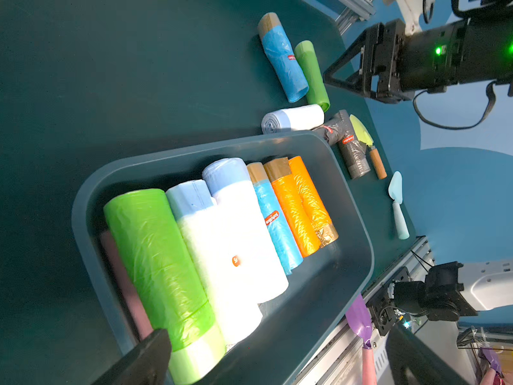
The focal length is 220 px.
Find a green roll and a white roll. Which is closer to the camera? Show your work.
Green roll: at (305, 50), depth ≈ 47.1 cm
White roll: at (300, 118), depth ≈ 39.1 cm
Comparison: 39.1 < 47.1
Closer: white roll
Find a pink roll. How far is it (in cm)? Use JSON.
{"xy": [136, 313], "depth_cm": 18.5}
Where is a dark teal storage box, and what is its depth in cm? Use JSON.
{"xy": [303, 314], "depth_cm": 30.5}
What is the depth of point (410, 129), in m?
0.65
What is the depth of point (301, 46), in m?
0.47
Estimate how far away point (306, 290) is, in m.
0.35
